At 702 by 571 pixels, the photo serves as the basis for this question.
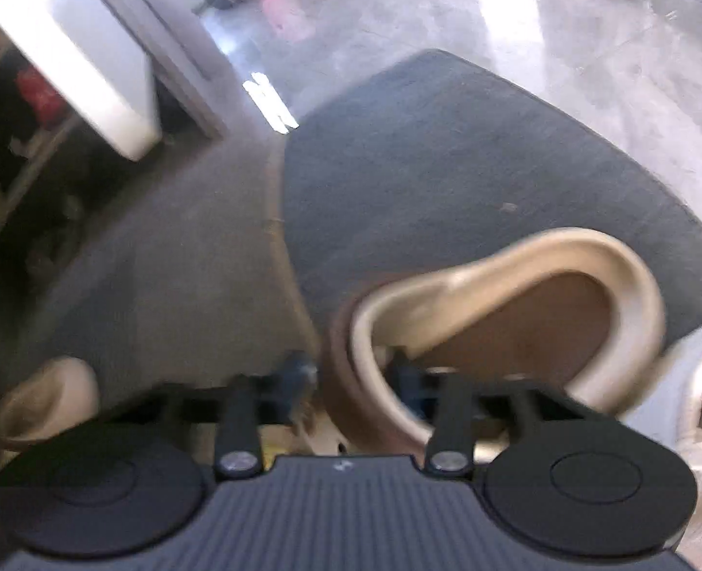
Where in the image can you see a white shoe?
(698,398)

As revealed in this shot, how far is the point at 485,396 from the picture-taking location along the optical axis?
8.1cm

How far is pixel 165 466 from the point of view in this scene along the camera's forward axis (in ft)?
0.171

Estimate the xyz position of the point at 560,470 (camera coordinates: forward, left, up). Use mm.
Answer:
(49, -37, -32)

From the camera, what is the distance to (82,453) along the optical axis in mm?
50

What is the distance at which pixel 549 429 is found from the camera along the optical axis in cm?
6.1

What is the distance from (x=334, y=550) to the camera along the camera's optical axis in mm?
39

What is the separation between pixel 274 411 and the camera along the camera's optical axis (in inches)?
3.25

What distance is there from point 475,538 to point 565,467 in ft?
0.076

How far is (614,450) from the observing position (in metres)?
0.050

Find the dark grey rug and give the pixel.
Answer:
(460, 164)

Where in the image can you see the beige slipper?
(509,310)

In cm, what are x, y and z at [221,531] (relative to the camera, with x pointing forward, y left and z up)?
(4.0, 1.8, -3.5)

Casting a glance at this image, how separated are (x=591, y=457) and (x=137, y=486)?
0.263 feet

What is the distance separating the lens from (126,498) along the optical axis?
0.139 feet

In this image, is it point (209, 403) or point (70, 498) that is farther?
point (209, 403)

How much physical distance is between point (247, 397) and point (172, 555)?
4.9 cm

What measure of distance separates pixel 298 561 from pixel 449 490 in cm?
2.6
